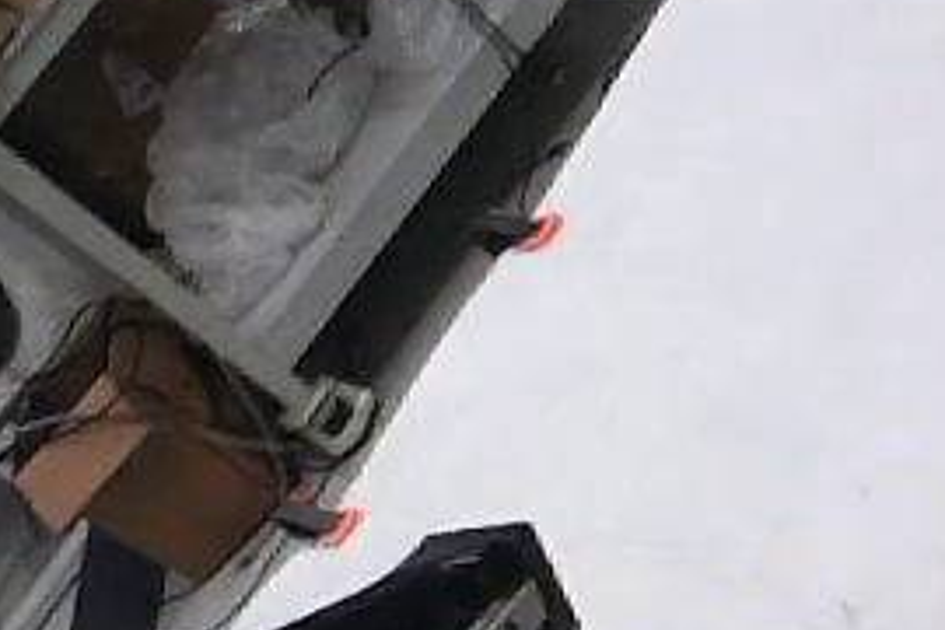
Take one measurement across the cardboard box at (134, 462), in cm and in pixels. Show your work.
Real size: about 33.8 cm
Opposite edges: (68, 367), (213, 574)
Size in the image = sqrt((213 - 68)^2 + (574 - 367)^2) = 253 px
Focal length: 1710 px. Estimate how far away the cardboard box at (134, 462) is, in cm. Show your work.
Depth = focal length * real size / size in the image = 1710 * 33.8 / 253 = 228.5 cm
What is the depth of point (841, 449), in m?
0.545
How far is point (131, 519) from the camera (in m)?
2.336
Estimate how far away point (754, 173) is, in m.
0.676
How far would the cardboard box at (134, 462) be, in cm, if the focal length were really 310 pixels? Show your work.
Depth = focal length * real size / size in the image = 310 * 33.8 / 253 = 41.4 cm
